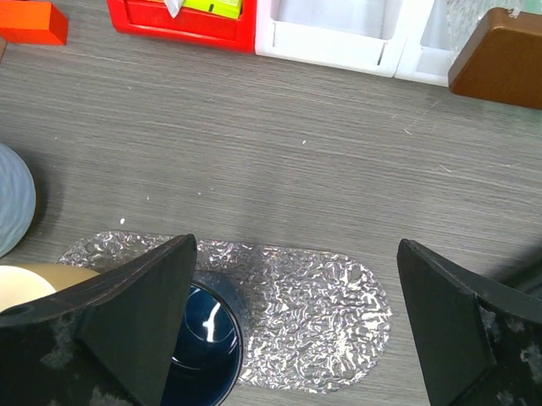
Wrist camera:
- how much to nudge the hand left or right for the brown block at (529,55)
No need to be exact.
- 0.15 metres right
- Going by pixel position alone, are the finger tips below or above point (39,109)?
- below
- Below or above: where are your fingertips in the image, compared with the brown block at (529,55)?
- below
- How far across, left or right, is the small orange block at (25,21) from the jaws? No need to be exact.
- 0.23 metres left
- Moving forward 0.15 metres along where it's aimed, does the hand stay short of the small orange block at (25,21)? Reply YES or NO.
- YES
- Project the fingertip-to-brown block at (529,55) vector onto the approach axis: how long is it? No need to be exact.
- 0.14 metres
